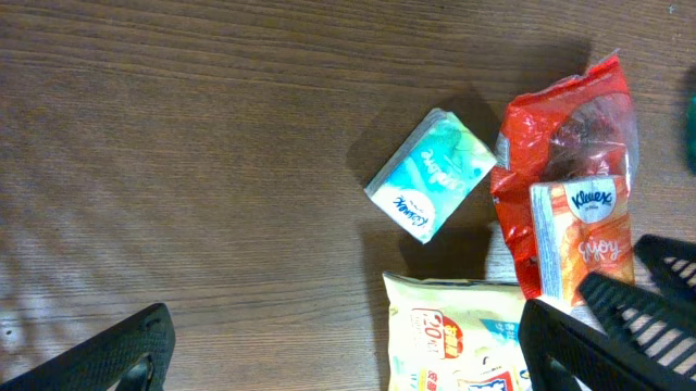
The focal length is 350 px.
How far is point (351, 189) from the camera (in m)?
0.249
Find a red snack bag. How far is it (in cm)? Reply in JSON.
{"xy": [569, 131], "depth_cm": 21.5}
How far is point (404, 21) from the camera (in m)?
0.230
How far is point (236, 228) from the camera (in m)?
0.241
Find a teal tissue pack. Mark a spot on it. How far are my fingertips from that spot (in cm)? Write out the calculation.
Where the fingertips would meet: at (345, 321), depth ≈ 9.5 cm
Teal tissue pack: at (440, 163), depth ≈ 22.6 cm
Ahead = object depth - fingertip depth = 22.6 - 9.5 = 13.1 cm
Right of the fingertips ≈ 6.0 cm
Down from the fingertips ≈ -5.5 cm
Distance = √(ahead² + right² + down²) = √(13.1² + 6.0² + (-5.5)²) = 15.4 cm
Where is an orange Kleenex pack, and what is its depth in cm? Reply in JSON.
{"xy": [581, 205], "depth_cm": 20.6}
